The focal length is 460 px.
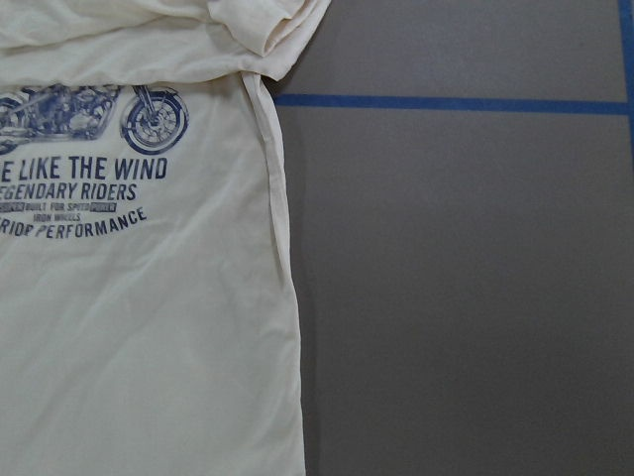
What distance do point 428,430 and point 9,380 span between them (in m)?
0.274

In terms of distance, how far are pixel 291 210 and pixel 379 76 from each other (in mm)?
122

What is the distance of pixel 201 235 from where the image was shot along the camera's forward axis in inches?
12.56

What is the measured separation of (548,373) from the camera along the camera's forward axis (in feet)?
0.943

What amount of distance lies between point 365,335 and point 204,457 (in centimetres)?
12.6

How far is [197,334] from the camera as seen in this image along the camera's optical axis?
0.304 meters

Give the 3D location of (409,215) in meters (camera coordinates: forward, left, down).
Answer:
(0.317, -0.063, -0.014)

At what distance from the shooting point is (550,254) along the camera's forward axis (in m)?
0.304

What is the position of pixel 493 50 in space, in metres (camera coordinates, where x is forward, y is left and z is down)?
(0.342, -0.131, -0.139)

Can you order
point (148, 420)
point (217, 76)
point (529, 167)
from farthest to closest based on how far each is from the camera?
1. point (217, 76)
2. point (529, 167)
3. point (148, 420)

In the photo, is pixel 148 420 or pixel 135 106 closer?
pixel 148 420

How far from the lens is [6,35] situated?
0.372 metres

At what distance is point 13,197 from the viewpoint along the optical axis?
0.336 metres

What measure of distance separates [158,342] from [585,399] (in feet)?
0.898

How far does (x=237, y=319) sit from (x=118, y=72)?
21.4 cm

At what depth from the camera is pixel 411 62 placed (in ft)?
1.130

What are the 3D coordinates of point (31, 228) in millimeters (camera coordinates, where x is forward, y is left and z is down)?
(329, 206, -6)

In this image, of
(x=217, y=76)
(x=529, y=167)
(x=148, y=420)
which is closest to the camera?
(x=148, y=420)

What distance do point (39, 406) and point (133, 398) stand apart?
0.205ft

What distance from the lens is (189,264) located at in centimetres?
31.5

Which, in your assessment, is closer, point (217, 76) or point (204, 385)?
point (204, 385)

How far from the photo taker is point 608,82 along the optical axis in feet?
1.083

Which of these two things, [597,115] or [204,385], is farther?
[597,115]
